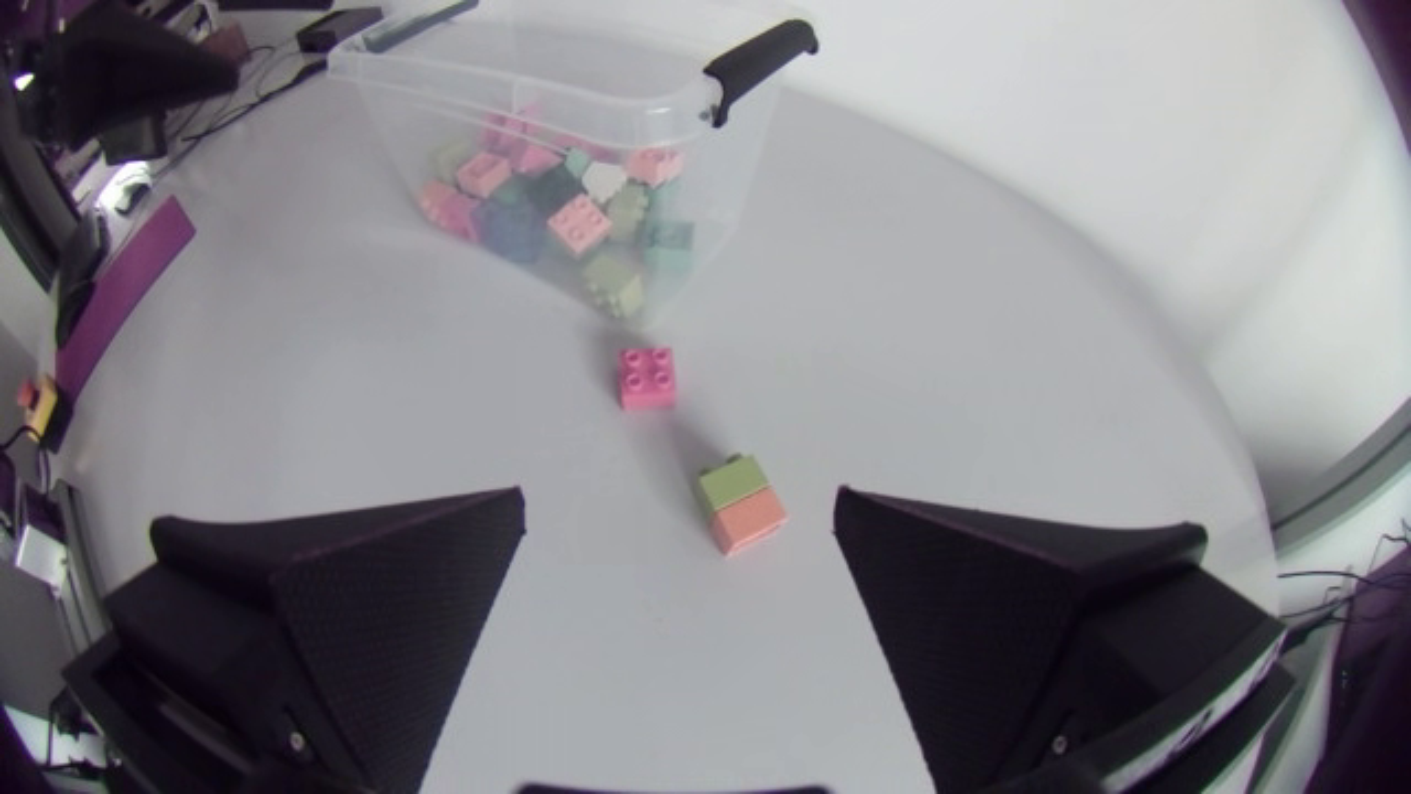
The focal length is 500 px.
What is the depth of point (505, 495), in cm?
9.1
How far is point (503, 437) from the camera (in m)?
0.283
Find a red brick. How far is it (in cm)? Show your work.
Position in the image: (647, 378)
Endpoints: (647, 347), (647, 409)
Span in the image = 409 − 347 = 62 px
Real span ≈ 3.6 cm
Distance from the camera = focal length × real span ÷ span in the image = 500 × 3.6 ÷ 62 = 29.0 cm
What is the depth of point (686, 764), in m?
0.194
